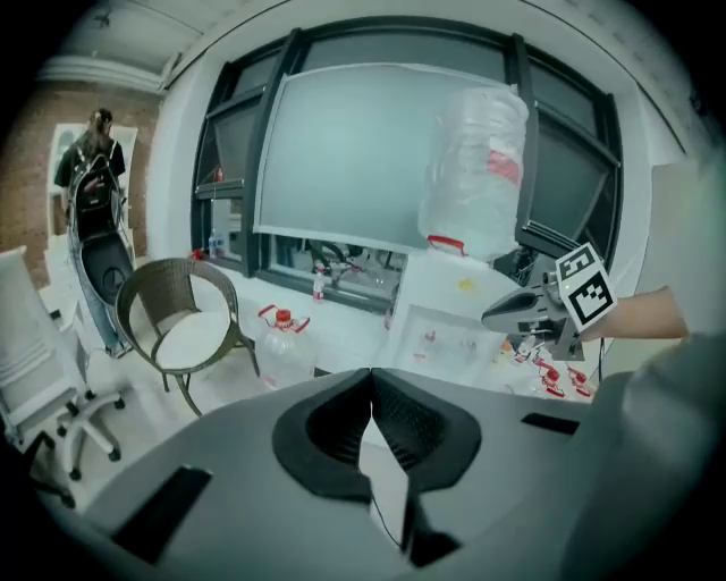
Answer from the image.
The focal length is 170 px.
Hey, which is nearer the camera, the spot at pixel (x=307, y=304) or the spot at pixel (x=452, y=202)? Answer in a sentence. Of the spot at pixel (x=307, y=304) and the spot at pixel (x=452, y=202), the shallower in depth is the spot at pixel (x=452, y=202).
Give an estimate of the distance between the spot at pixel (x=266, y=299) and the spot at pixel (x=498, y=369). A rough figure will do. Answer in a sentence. The spot at pixel (x=498, y=369) lies at a distance from the spot at pixel (x=266, y=299) of about 145 centimeters.
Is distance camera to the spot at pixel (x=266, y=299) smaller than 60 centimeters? no
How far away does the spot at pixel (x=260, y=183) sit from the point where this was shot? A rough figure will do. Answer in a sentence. From where the picture was taken, the spot at pixel (x=260, y=183) is about 102 centimeters away.
